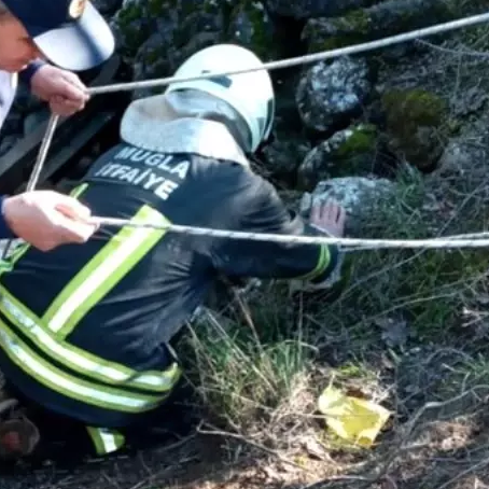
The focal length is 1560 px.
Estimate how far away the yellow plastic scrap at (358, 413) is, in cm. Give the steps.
Edges: (317, 403), (385, 426)
Real span ≈ 16.0 cm
Apparent span = √((385 - 317)² + (426 - 403)²) = 72 px
Distance from the camera = focal length × real span / apparent span = 1560 × 16.0 / 72 = 346.7 cm
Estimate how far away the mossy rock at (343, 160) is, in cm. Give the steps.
Edges: (299, 167), (377, 144)
Real span ≈ 24.2 cm
Apparent span = √((377 - 299)² + (167 - 144)²) = 81 px
Distance from the camera = focal length × real span / apparent span = 1560 × 24.2 / 81 = 466.1 cm
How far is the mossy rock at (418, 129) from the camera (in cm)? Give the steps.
Edges: (419, 87), (420, 171)
Real span ≈ 24.2 cm
Apparent span = √((420 - 419)² + (171 - 87)²) = 84 px
Distance from the camera = focal length × real span / apparent span = 1560 × 24.2 / 84 = 449.4 cm
